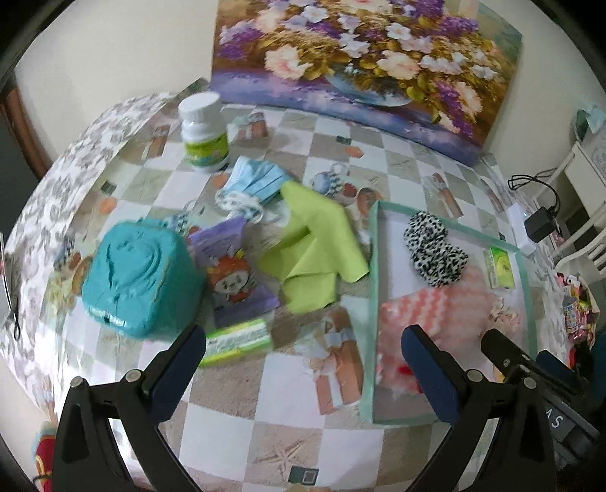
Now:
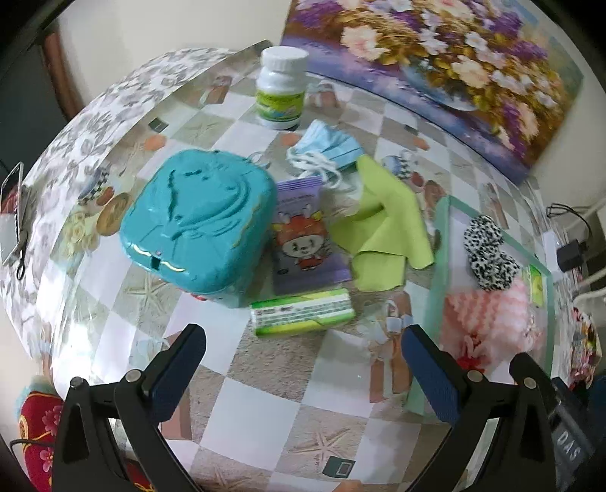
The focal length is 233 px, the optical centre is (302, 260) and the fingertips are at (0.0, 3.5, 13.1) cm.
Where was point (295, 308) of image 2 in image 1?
[227, 339]
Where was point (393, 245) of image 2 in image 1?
[321, 265]
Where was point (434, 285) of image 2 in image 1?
[372, 295]
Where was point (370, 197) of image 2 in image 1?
[295, 223]
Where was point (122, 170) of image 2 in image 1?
[84, 235]
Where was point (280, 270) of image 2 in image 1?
[216, 307]
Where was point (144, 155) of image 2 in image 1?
[100, 219]
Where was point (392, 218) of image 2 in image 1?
[318, 238]
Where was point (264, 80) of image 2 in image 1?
[186, 132]
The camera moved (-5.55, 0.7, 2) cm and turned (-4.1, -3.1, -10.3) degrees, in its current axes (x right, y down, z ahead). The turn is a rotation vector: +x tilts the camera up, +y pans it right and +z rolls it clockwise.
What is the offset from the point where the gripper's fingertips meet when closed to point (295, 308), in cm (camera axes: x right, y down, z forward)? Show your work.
In image 1: (227, 339)
Lens distortion: too large to triangulate
Depth ≈ 14.1 cm
Right of the camera = (x - centre x) · depth / focal length = (295 - 302) · 14.1 / 233 = -0.4 cm
Down from the camera = (y - centre y) · depth / focal length = (308 - 260) · 14.1 / 233 = 2.9 cm
Offset = (right, down, depth) - fingertips = (-0.4, 2.9, 14.1) - (0.0, 3.5, 13.1) = (-0.4, -0.6, 1.0) cm
Between the fingers? maybe
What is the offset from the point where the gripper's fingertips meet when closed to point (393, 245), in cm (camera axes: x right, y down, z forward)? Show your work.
In image 1: (321, 265)
Lens distortion: too large to triangulate
Depth ≈ 21.1 cm
Right of the camera ≈ 8.7 cm
Down from the camera ≈ -1.4 cm
Offset = (right, down, depth) - fingertips = (8.7, -1.4, 21.1) - (0.0, 3.5, 13.1) = (8.7, -4.9, 8.0) cm
Between the fingers? no
